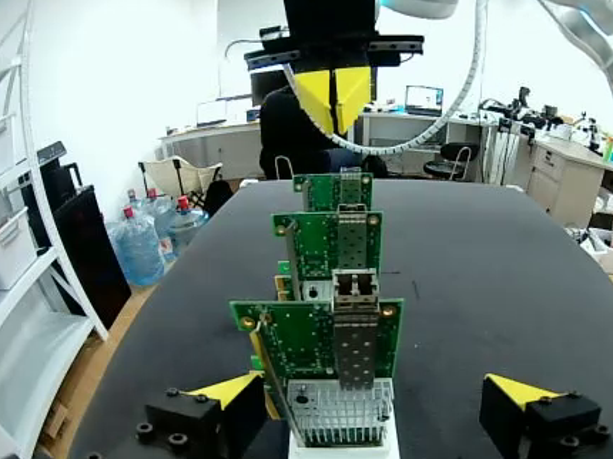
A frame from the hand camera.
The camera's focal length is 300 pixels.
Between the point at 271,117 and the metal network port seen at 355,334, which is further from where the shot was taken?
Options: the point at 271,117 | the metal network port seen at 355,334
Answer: the point at 271,117
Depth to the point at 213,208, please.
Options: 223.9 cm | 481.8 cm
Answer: 223.9 cm
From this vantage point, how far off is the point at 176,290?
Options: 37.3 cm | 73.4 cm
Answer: 37.3 cm
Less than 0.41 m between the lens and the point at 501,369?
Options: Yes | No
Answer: Yes
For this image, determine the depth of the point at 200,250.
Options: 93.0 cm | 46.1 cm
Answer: 46.1 cm
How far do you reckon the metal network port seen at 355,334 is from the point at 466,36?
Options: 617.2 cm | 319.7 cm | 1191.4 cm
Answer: 319.7 cm
